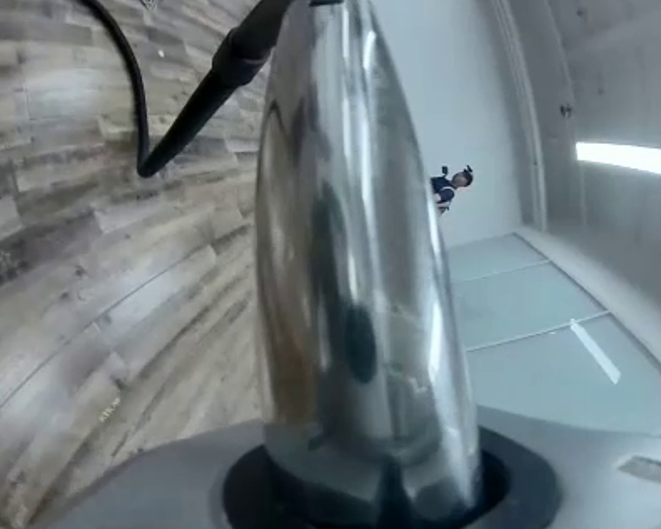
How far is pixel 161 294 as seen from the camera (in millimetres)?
801

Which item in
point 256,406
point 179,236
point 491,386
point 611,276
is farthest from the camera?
point 611,276

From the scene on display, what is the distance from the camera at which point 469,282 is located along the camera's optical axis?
8.540 ft

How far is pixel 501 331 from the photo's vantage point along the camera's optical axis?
5.880ft

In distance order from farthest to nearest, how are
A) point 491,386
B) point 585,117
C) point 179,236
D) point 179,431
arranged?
point 585,117 > point 491,386 > point 179,236 > point 179,431

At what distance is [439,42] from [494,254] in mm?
3028

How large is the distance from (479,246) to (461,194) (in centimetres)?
83.1

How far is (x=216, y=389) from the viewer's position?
0.89m

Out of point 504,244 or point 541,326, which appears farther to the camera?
point 504,244

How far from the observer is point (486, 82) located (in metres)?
2.65

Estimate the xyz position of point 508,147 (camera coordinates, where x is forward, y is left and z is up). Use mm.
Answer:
(2941, -2506, 1760)

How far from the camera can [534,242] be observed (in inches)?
107.42

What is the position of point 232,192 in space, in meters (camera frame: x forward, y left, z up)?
(1.279, 0.506, 0.367)

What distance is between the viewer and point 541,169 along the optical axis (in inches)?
100.30

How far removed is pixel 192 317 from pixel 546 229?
4.21 metres

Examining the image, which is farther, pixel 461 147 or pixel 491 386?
pixel 461 147

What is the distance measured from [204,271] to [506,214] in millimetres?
4065

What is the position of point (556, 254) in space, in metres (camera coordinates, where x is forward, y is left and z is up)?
(2.295, -2.670, 0.150)

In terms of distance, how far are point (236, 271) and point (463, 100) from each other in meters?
3.59

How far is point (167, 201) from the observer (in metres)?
0.90

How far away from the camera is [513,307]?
1.96 meters

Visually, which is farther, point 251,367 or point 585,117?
point 585,117

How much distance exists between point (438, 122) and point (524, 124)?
3.953ft
